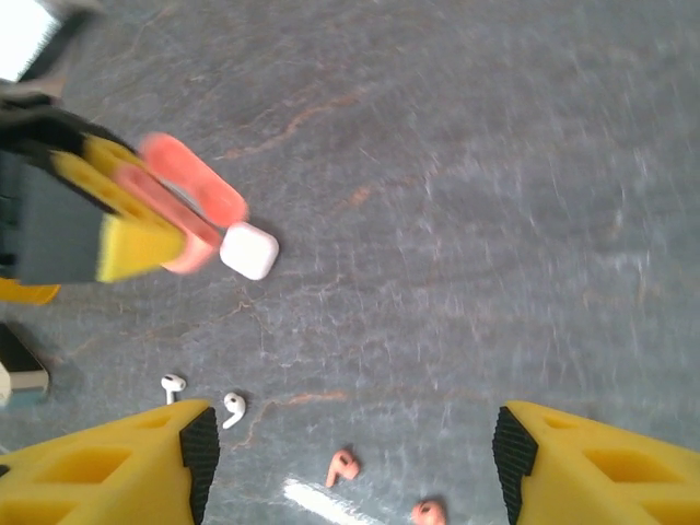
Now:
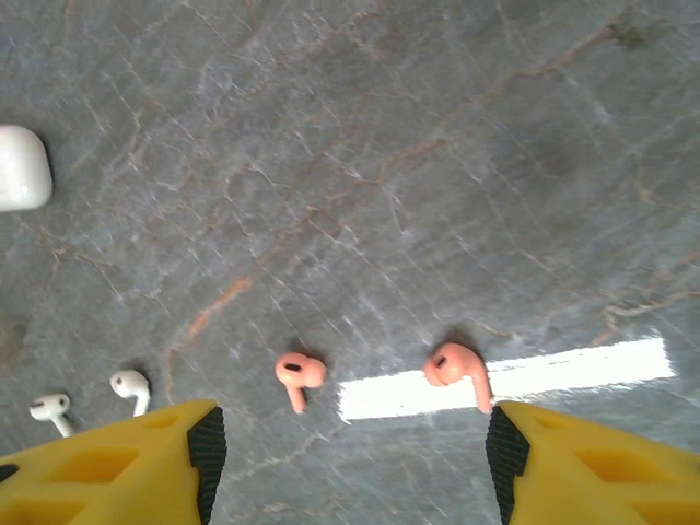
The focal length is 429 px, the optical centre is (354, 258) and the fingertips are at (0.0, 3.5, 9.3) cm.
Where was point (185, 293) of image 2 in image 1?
[303, 378]
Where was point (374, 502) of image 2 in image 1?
out of view
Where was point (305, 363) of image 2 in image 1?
[351, 462]
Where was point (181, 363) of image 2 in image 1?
[273, 413]
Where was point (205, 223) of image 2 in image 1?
[340, 351]
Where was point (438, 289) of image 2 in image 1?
[444, 469]
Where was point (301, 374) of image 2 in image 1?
[345, 466]
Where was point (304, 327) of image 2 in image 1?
[360, 441]
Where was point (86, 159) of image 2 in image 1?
[296, 274]
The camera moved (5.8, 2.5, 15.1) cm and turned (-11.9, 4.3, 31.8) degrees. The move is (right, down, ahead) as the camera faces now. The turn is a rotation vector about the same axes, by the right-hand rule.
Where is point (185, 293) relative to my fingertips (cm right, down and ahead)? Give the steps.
Same point in image 1: (303, 378)
Lens distortion: small
With the camera's turn undone = (303, 378) rotated by (11.9, -4.3, -31.8) degrees = (319, 308)
Parallax in x = 319 - 185 = 134 px
Pixels from centre = 319 - 354 = -35 px
Depth = (focal length × move right - pixels from centre × move ahead) / parallax = (429 × 5.8 - (-35) × 15.1) / 134 = (2488.2 - (-528.5)) / 134 = 3016.7 / 134 = 22.5 cm
Right of the camera = (x - centre x) × depth / focal length = (185 - 354) × 22.5 / 429 = -8.9 cm
Down from the camera = (y - centre y) × depth / focal length = (293 - 258) × 22.5 / 429 = 1.8 cm
Offset = (right, down, depth) - fingertips = (-8.9, 1.8, 22.5) - (0.0, 3.5, 9.3) = (-8.9, -1.7, 13.2) cm
Would closing now pinch that exact spot? no
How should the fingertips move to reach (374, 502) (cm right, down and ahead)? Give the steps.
Same point in image 1: out of view, so can't triangulate
Depth by eye ≈ 20.7 cm
Right of the camera = (x - centre x) × depth / focal length = (374 - 354) × 20.7 / 429 = 1.0 cm
Down from the camera = (y - centre y) × depth / focal length = (502 - 258) × 20.7 / 429 = 11.8 cm
Offset = (right, down, depth) - fingertips = (1.0, 11.8, 20.7) - (0.0, 3.5, 9.3) = (1.0, 8.3, 11.4) cm
Would closing now pinch that exact spot? no
